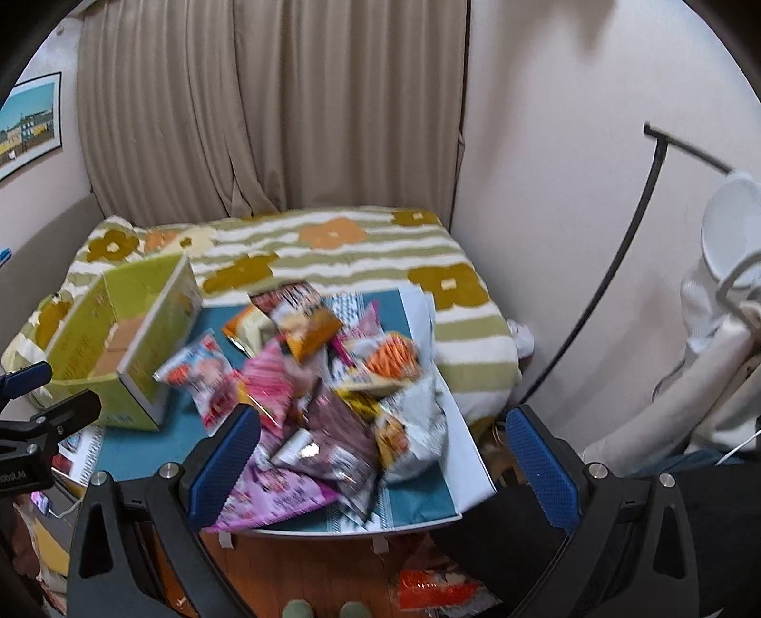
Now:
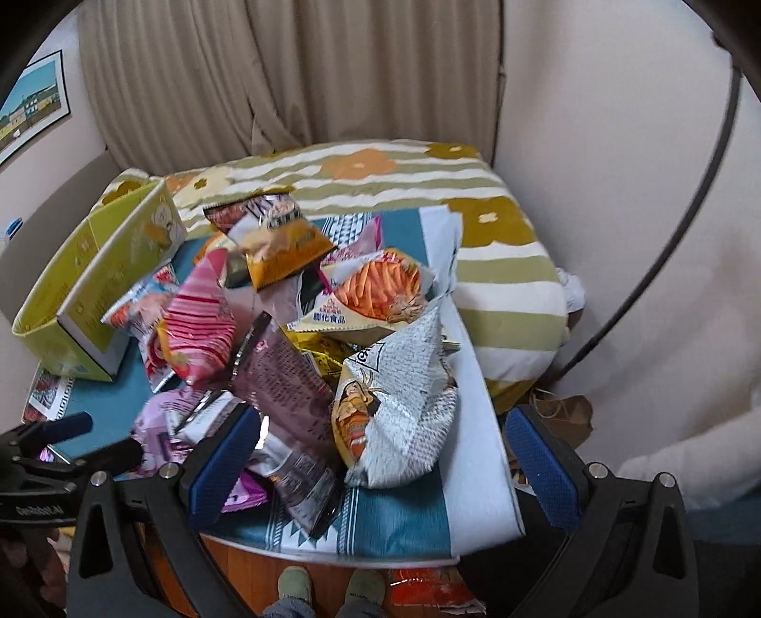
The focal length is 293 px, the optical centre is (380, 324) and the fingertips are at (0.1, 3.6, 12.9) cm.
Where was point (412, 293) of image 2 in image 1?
[411, 361]
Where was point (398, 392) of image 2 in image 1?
[415, 419]
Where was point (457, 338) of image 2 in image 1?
[440, 387]
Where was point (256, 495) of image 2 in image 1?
[329, 495]
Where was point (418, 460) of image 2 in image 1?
[434, 451]
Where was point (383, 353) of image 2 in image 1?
[405, 399]
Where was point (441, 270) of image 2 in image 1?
[422, 341]
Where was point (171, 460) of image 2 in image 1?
[261, 482]
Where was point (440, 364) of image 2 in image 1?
[435, 403]
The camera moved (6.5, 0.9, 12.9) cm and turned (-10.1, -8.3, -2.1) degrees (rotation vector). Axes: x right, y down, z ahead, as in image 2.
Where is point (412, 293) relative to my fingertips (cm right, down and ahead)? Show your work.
Same point in image 1: (411, 361)
Lens distortion: small
Corrected for the turn = (411, 361) rotated by (10.1, 8.3, 2.1) degrees = (454, 311)
Shift in x = 454 - 412 = 42 px
Pixels from centre = 454 - 380 = 74 px
Depth = (focal length · move right - pixels from centre · move ahead) / shift = (293 · 6.5 - 74 · 12.9) / 42 = (1904.5 - 954.6) / 42 = 949.9 / 42 = 22.6 cm
Right of the camera = (x - centre x) · depth / focal length = (412 - 380) · 22.6 / 293 = 2.5 cm
Down from the camera = (y - centre y) · depth / focal length = (293 - 324) · 22.6 / 293 = -2.4 cm
Offset = (right, down, depth) - fingertips = (2.5, -2.4, 22.6) - (0.1, 3.6, 12.9) = (2.4, -6.0, 9.7) cm
Is that point where the fingertips would close? no
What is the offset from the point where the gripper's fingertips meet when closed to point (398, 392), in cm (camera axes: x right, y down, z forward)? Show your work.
Same point in image 1: (415, 419)
Lens distortion: small
Corrected for the turn = (415, 419) rotated by (10.1, 8.3, 2.1) degrees = (454, 368)
Shift in x = 454 - 398 = 56 px
Pixels from centre = 454 - 380 = 74 px
Depth = (focal length · move right - pixels from centre · move ahead) / shift = (293 · 6.5 - 74 · 12.9) / 56 = (1904.5 - 954.6) / 56 = 949.9 / 56 = 17.0 cm
Right of the camera = (x - centre x) · depth / focal length = (398 - 380) · 17.0 / 293 = 1.0 cm
Down from the camera = (y - centre y) · depth / focal length = (392 - 324) · 17.0 / 293 = 3.9 cm
Offset = (right, down, depth) - fingertips = (1.0, 3.9, 17.0) - (0.1, 3.6, 12.9) = (0.9, 0.3, 4.1) cm
Is that point where the fingertips would close? no
